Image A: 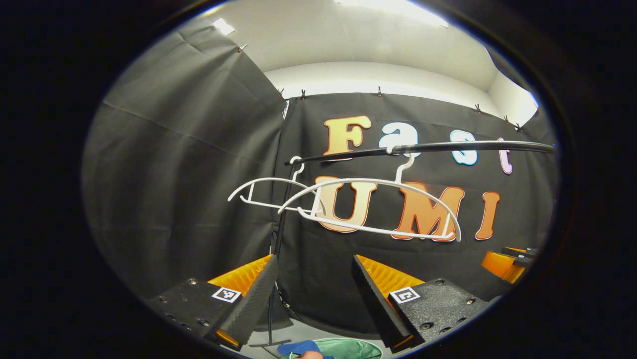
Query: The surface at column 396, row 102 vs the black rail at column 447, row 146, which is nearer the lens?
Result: the black rail at column 447, row 146
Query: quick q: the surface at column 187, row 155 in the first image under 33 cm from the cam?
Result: nope
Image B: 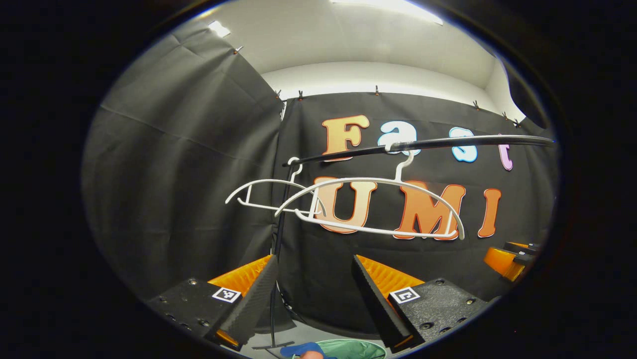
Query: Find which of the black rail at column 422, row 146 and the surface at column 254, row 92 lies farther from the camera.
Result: the surface at column 254, row 92
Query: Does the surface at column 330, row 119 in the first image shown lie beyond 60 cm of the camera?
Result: yep
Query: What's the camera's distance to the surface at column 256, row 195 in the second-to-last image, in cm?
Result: 80.8 cm
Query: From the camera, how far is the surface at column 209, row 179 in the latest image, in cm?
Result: 56.0 cm
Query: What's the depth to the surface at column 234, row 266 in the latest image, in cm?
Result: 62.0 cm
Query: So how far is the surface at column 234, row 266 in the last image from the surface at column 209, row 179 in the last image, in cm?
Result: 49.6 cm
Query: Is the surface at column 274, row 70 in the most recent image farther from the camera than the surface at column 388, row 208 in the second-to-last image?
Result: yep
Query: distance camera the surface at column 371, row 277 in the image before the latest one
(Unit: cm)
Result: 9.8 cm
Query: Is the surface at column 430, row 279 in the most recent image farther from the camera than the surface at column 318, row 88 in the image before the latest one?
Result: nope
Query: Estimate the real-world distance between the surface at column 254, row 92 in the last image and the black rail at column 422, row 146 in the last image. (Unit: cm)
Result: 93.8 cm
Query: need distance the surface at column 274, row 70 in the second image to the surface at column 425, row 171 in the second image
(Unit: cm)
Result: 247.1 cm
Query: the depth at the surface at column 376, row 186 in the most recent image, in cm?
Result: 65.8 cm
